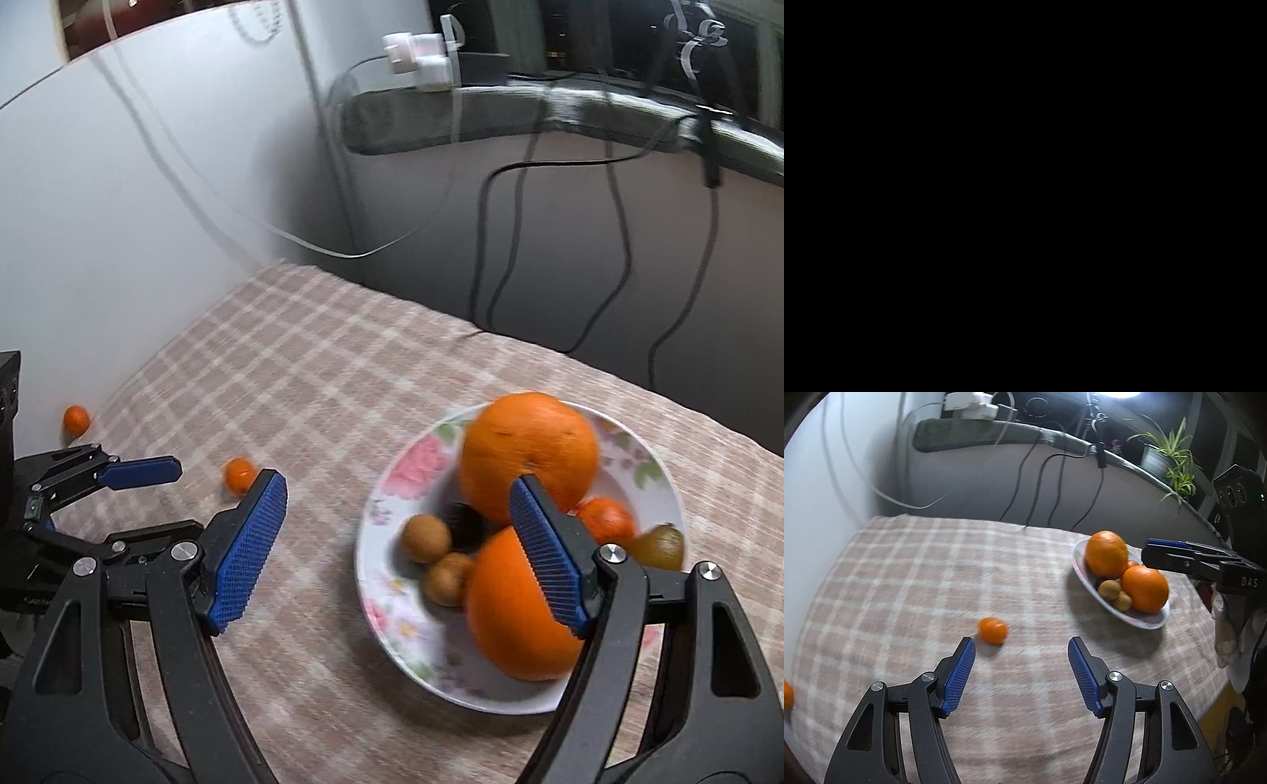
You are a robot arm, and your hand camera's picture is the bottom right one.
Q: Is the grey padded ledge located at [994, 437] more than 20 inches from where the picture was taken? (yes/no)
A: No
Q: Do you think pixel [872, 673] or pixel [989, 491] is closer to the camera?
A: It looks like pixel [872, 673] is nearer.
Q: Tell me which of the plate located at [1149, 624] and pixel [1061, 512] sits nearer to the lens.
A: The plate located at [1149, 624], it seems.
Q: So how far is the plate located at [1149, 624] from the grey padded ledge located at [994, 437]?
A: They're about 17.6 inches apart.
Q: Which one is closer up, pixel [971, 523] or pixel [1141, 574]?
A: I'd say pixel [1141, 574].
Q: Would you say pixel [1106, 452] sits under 6 inches away from the camera? (yes/no)
A: No
